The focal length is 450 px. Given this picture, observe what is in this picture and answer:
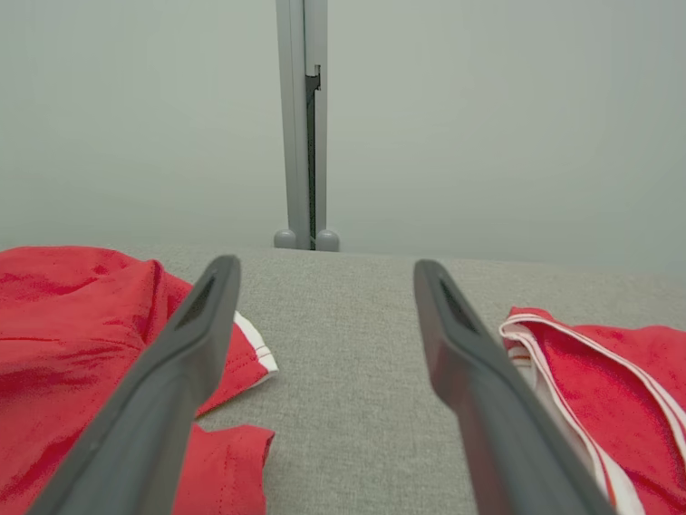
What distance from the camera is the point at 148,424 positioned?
0.065 meters

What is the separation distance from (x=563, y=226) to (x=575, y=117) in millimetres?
164

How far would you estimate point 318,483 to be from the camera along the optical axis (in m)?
0.214

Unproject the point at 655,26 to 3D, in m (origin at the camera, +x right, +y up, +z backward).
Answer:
(0.383, 0.283, -0.529)

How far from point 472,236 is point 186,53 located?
0.502m

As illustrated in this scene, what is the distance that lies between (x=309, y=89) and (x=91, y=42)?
32.0 centimetres

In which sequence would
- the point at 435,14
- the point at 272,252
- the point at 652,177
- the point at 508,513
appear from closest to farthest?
the point at 508,513, the point at 272,252, the point at 435,14, the point at 652,177

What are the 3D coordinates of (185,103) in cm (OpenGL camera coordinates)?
(-23.3, 22.7, -63.8)

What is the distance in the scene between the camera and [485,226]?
2.264ft

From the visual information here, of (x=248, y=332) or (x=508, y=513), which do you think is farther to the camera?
(x=248, y=332)

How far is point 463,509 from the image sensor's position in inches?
8.14

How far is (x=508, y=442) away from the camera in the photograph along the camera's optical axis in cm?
6.7

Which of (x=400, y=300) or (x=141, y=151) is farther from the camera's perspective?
(x=141, y=151)

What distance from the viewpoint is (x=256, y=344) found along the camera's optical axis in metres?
0.266

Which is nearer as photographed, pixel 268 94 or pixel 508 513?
pixel 508 513

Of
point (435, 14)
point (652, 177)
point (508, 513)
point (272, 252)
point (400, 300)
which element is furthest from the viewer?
point (652, 177)

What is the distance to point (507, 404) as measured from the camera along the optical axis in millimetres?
72

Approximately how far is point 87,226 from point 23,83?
24.4 cm

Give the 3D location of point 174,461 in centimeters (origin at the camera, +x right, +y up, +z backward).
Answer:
(-2.7, -3.2, -6.9)

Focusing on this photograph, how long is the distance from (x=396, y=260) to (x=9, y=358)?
12.26 inches

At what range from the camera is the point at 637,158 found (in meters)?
0.609

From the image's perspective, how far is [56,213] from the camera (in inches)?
29.81

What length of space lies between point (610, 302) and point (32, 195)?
0.862 metres
